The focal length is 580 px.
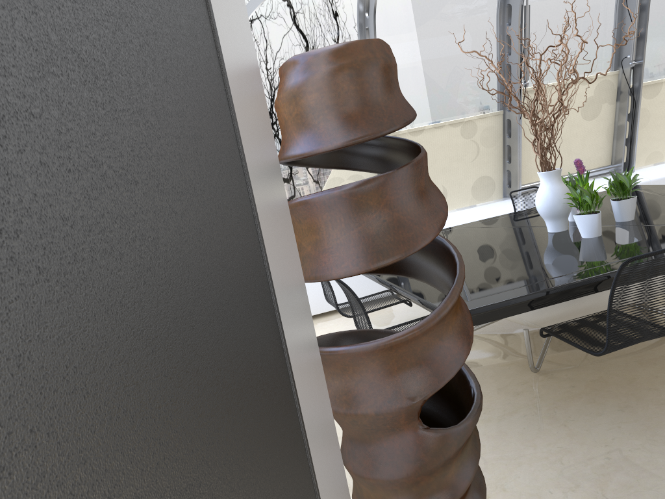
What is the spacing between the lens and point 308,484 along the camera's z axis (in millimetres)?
558

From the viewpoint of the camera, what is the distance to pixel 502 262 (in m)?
3.48

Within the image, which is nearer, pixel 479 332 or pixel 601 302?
pixel 601 302

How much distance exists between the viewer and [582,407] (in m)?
3.10

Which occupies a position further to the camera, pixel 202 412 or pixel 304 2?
pixel 304 2

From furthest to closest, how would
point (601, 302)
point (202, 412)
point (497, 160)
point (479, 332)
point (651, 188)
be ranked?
point (497, 160) → point (651, 188) → point (479, 332) → point (601, 302) → point (202, 412)

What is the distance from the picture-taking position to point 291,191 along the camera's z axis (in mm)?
6168

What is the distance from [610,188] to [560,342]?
3.68 ft

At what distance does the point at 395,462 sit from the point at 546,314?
6.74ft

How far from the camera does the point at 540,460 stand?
270 cm

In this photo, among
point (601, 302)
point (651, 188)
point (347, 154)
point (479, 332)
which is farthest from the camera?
point (651, 188)

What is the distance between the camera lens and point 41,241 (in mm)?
185

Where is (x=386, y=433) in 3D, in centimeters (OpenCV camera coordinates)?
(14, 48, 150)

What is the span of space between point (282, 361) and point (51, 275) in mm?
373

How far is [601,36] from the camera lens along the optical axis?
21.2 feet

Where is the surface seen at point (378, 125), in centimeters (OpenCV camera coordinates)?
(11, -30, 140)

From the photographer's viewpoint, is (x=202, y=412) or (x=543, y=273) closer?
(x=202, y=412)

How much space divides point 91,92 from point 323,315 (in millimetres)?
5880

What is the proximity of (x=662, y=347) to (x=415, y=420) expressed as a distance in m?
2.87

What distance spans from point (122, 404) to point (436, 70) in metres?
6.30

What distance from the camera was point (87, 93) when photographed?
24 cm

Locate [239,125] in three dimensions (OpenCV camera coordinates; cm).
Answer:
(-11, -15, 68)

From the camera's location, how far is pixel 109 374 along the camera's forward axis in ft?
0.70
